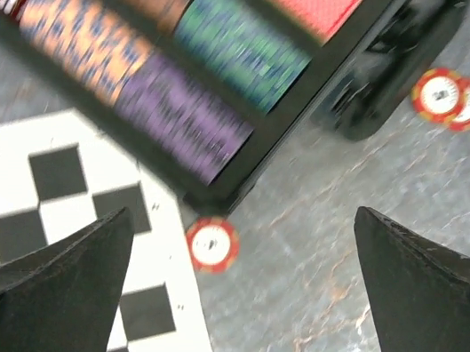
axial distance tip to the red-white poker chip at (212, 237): 5.8 centimetres
left or right the red-white poker chip at (212, 237): Left
